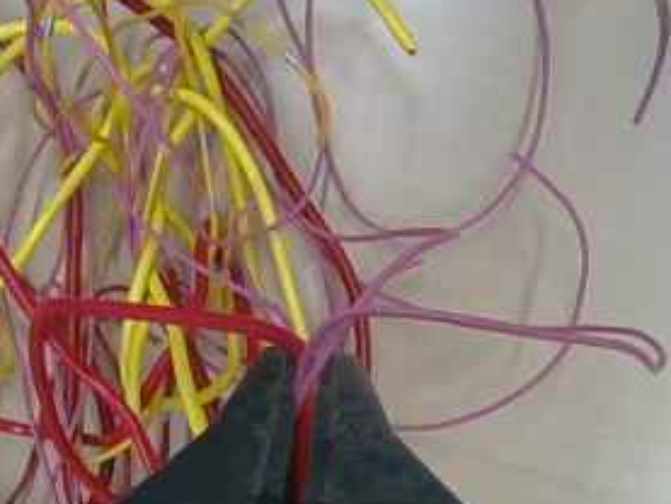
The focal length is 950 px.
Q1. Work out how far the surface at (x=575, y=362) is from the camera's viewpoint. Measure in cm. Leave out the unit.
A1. 21

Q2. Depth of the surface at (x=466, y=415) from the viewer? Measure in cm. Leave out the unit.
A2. 22

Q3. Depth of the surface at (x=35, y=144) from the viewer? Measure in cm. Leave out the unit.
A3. 23

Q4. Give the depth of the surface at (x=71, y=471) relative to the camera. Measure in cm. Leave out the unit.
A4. 21

